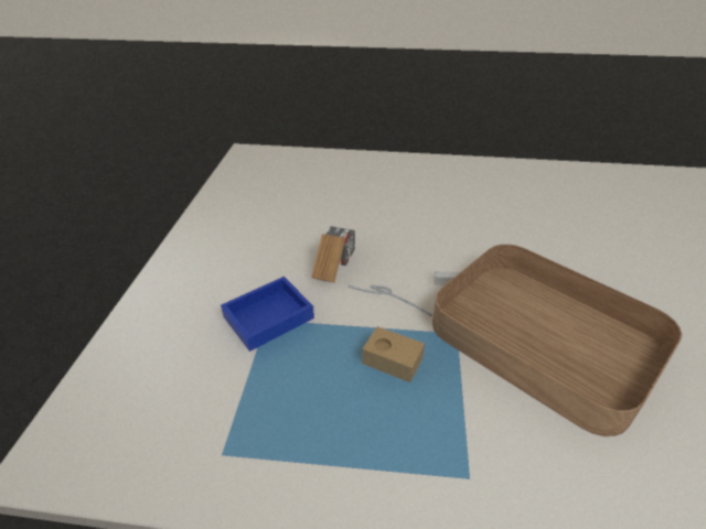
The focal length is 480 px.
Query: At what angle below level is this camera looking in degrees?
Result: 39°
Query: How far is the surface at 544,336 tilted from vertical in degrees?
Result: 90°
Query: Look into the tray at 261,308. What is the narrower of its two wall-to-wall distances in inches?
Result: 3.5 in
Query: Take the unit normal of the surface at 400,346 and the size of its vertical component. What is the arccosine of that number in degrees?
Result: 0°
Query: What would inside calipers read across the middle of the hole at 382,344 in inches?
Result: 1.1 in
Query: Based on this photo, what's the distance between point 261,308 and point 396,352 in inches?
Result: 11.0 in
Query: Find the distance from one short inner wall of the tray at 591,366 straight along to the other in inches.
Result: 13.6 in
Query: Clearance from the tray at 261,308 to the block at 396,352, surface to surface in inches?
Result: 5.0 in
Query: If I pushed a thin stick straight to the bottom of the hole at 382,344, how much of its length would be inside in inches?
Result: 0.4 in
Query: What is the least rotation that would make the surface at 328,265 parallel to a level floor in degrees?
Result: 41°
